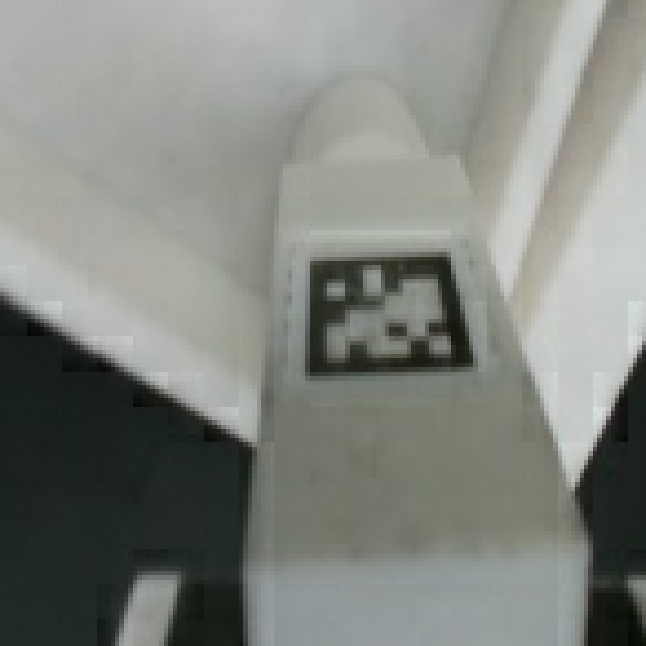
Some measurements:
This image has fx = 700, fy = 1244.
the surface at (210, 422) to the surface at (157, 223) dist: 3 cm
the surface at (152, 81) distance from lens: 14 cm
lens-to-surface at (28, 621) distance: 17 cm
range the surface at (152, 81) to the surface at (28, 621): 8 cm
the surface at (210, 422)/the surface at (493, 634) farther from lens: the surface at (210, 422)
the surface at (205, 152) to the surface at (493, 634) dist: 10 cm
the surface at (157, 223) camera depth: 15 cm
